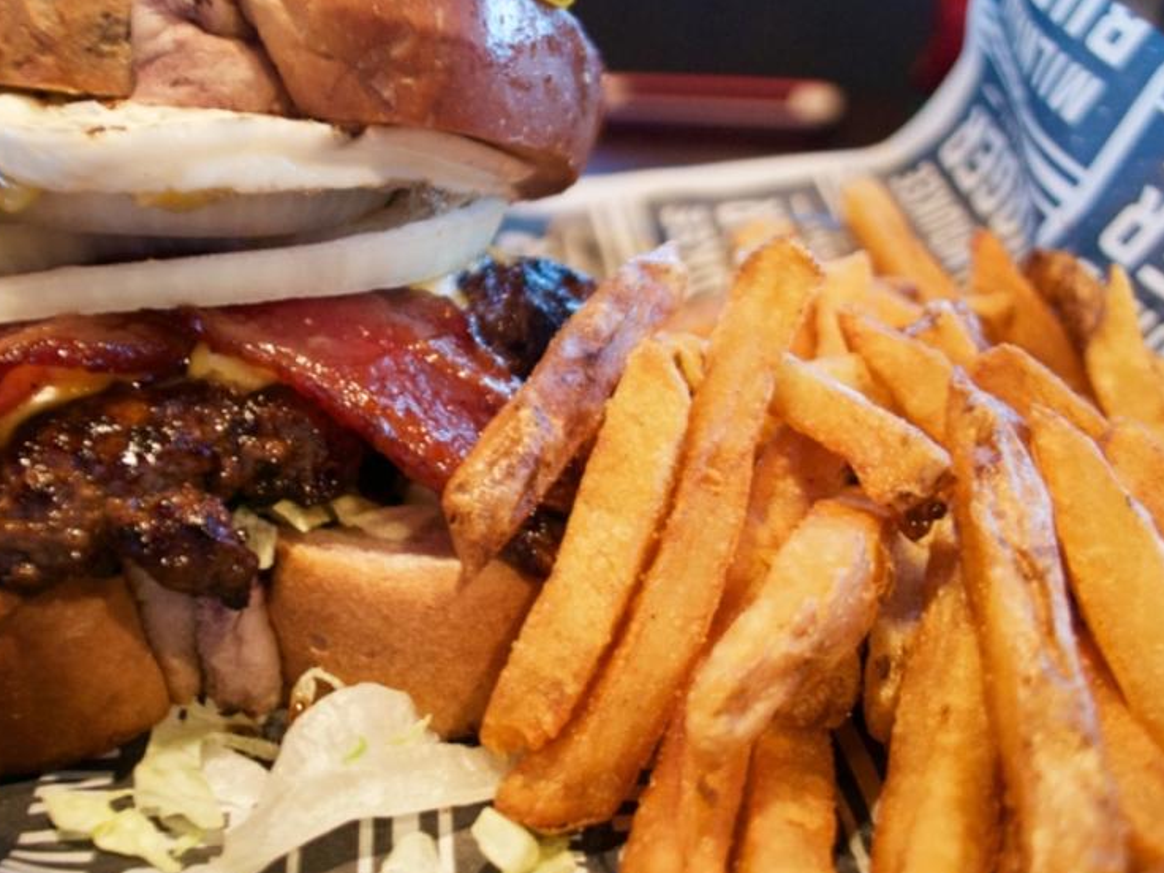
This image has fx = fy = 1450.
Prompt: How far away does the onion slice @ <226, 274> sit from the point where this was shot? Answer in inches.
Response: Around 7.8 inches.

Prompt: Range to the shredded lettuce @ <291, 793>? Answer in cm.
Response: Around 18.4 centimeters.

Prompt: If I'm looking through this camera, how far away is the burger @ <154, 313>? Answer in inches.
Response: Around 7.9 inches.

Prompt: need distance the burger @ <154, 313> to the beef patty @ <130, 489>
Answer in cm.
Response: Around 2.7 centimeters.

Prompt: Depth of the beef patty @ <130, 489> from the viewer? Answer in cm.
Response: Around 18.5 centimeters.

